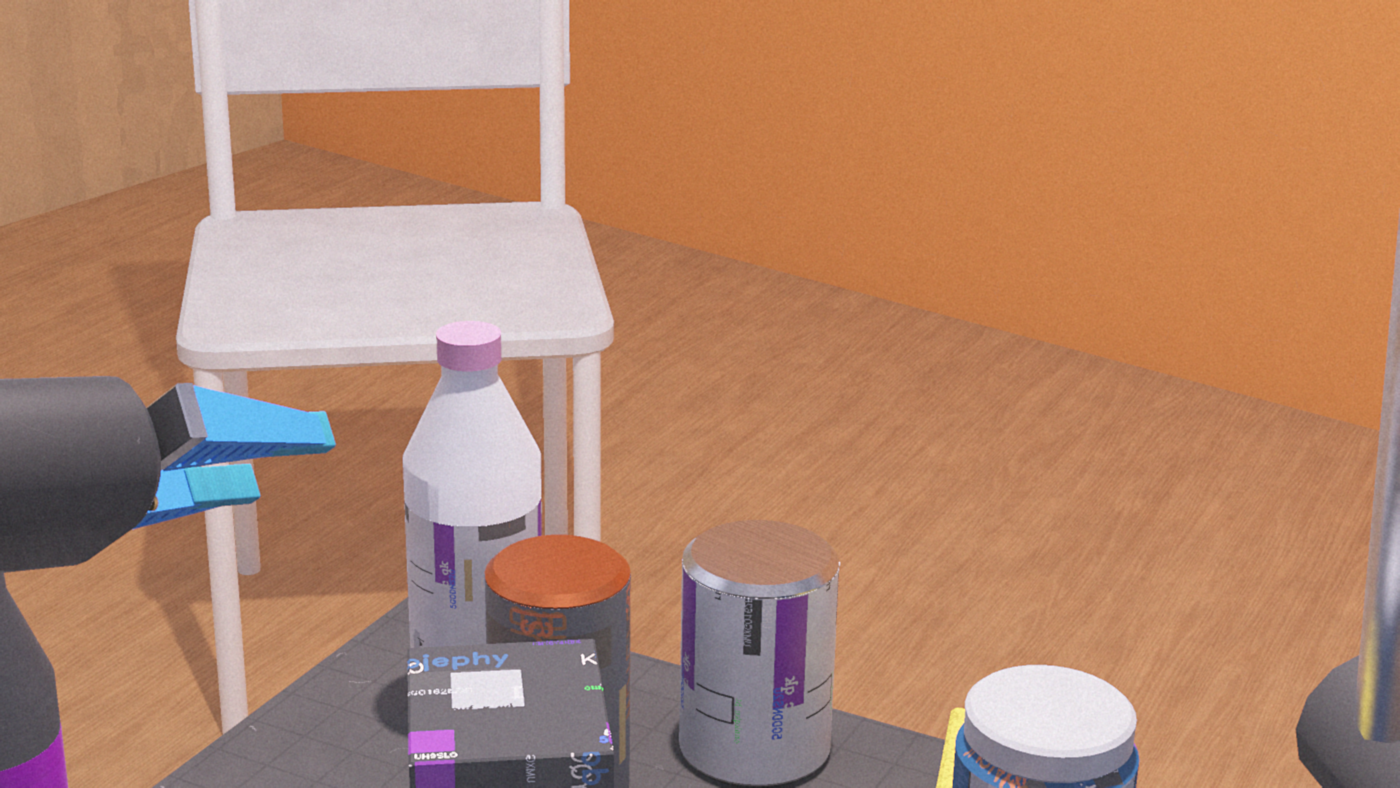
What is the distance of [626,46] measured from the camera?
3.74 metres

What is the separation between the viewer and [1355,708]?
0.87 m

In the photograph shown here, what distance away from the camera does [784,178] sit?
3631 millimetres

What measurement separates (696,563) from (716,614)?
26mm

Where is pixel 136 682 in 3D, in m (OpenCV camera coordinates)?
(-0.631, 0.323, 2.445)

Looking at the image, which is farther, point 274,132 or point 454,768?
point 274,132

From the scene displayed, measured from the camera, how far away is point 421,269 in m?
2.36

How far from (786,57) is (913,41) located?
0.24 m

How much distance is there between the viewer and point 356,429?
3078 mm

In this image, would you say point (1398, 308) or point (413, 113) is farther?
point (413, 113)

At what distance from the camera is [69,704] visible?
2.40 meters

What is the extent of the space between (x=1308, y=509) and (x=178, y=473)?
2426mm

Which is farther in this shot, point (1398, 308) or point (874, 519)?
point (874, 519)

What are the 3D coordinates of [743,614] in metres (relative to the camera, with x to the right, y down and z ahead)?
(0.020, 0.101, 0.999)

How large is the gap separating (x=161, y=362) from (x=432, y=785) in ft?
8.81

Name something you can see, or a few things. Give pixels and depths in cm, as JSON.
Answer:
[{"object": "jar", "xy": [1045, 732], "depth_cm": 84.7}]

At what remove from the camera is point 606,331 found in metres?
2.22

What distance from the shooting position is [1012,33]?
129.51 inches
